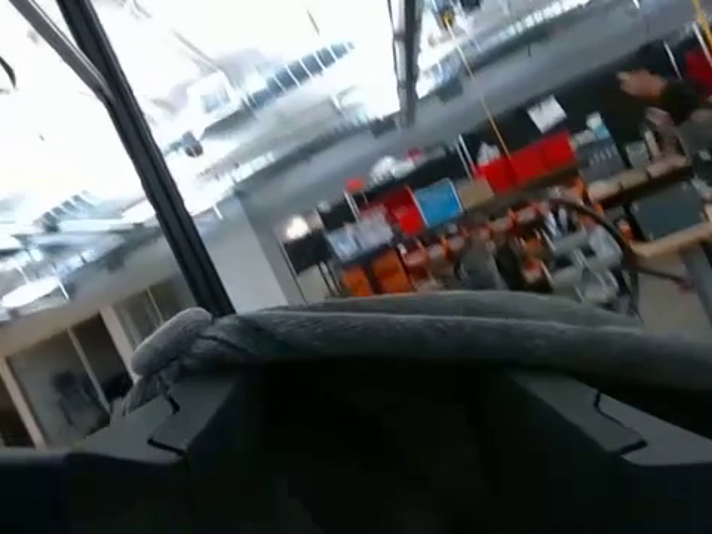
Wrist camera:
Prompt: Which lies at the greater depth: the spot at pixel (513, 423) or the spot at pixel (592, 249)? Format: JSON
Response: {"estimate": "spot at pixel (592, 249)"}

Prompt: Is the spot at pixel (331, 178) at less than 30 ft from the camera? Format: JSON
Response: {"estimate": true}

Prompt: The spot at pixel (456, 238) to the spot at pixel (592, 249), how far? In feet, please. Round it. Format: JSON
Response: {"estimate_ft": 2}

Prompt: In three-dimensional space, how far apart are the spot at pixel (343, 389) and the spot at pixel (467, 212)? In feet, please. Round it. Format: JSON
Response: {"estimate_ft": 7}

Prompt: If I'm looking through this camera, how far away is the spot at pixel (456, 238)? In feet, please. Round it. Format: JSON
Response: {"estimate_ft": 8}

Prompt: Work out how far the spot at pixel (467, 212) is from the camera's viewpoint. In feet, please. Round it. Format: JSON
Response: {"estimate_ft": 7}

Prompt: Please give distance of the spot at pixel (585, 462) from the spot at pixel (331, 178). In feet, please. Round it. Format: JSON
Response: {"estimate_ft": 16}

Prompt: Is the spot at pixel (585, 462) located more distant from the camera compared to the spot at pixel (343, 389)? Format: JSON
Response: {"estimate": false}

